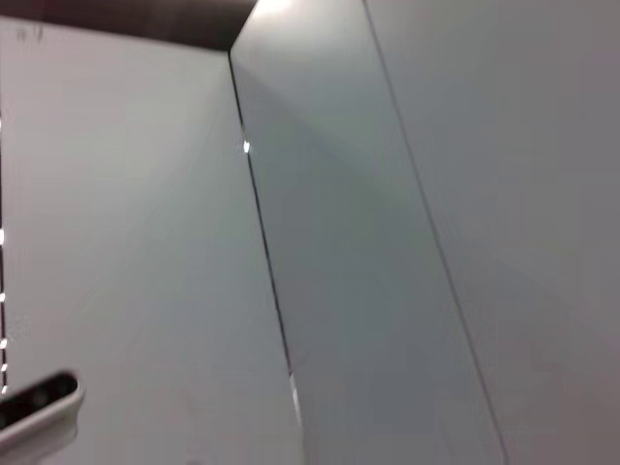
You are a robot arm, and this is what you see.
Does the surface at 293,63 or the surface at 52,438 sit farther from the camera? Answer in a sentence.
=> Of the two, the surface at 293,63 and the surface at 52,438, the farther is the surface at 293,63.
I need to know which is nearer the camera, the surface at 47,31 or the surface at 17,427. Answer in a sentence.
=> Of the surface at 47,31 and the surface at 17,427, nearest the camera position is the surface at 17,427.
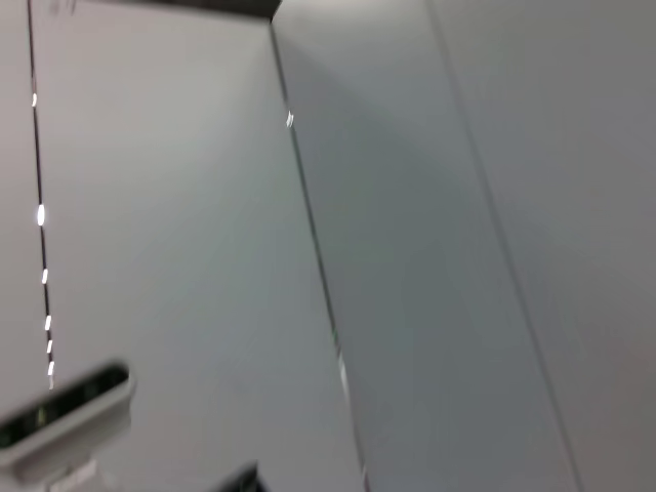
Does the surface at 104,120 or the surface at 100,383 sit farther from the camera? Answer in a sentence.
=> Of the two, the surface at 104,120 and the surface at 100,383, the farther is the surface at 104,120.
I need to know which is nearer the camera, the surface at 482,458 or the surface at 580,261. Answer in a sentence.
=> Of the surface at 482,458 and the surface at 580,261, nearest the camera position is the surface at 580,261.
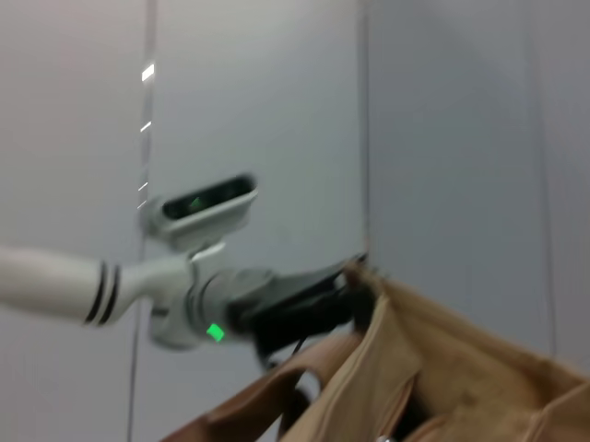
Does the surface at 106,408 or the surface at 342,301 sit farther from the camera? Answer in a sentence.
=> Of the two, the surface at 106,408 and the surface at 342,301, the farther is the surface at 106,408.
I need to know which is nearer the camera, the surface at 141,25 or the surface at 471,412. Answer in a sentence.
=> Of the surface at 141,25 and the surface at 471,412, nearest the camera position is the surface at 471,412.
